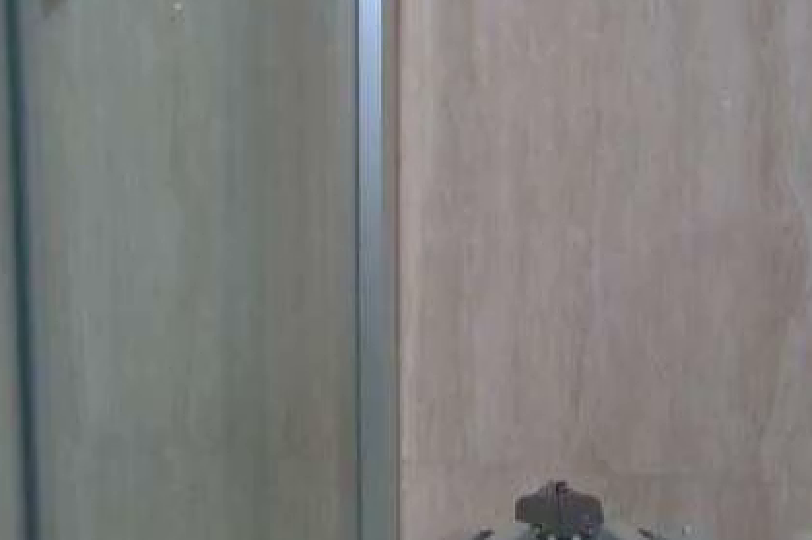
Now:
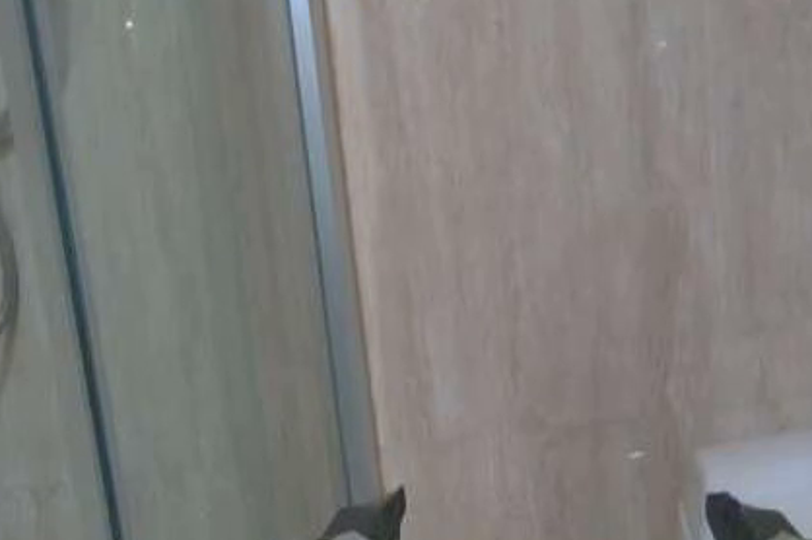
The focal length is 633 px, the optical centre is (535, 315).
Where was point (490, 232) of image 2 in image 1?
[565, 221]
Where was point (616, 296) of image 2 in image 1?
[711, 326]
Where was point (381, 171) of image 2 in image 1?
[442, 128]
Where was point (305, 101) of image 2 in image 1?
[363, 27]
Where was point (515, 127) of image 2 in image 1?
[609, 101]
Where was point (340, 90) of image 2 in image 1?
[405, 25]
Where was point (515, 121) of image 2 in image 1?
[610, 94]
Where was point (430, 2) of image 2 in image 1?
out of view
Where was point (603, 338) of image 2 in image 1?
[689, 375]
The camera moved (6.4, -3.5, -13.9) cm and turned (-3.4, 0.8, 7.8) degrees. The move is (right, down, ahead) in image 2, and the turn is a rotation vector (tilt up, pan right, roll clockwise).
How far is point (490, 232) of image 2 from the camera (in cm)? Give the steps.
Same point in image 1: (565, 221)
Lens distortion: small, but non-square pixels can throw off triangulation
Estimated depth ≈ 76.2 cm
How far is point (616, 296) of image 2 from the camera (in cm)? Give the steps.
Same point in image 1: (711, 326)
Lens distortion: small
With the camera's turn undone = (711, 326) rotated by (3.4, -0.8, -7.8) degrees = (699, 265)
Parallax in x = 699 - 616 = 83 px
Pixels from centre = 699 - 535 = 164 px
Depth = (focal length × move right - pixels from centre × move ahead) / parallax = (633 × 6.4 - 164 × (-13.9)) / 83 = (4051.2 - (-2279.6)) / 83 = 6330.8 / 83 = 76.3 cm
